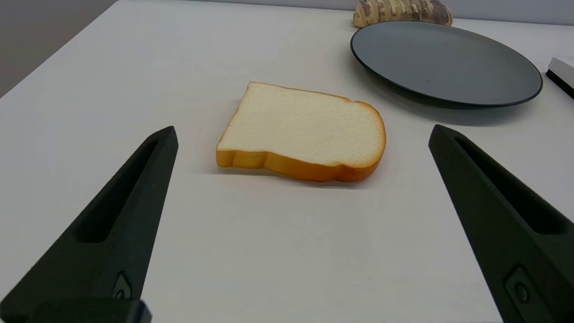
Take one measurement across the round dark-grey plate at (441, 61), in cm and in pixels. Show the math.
Actual size ≈ 22.4 cm
Edges: (351, 40), (541, 85)
Size in the image = √((541 - 351)² + (85 - 40)²) = 195 px
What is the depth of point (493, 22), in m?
0.595
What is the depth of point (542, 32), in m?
0.570
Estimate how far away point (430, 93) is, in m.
0.376
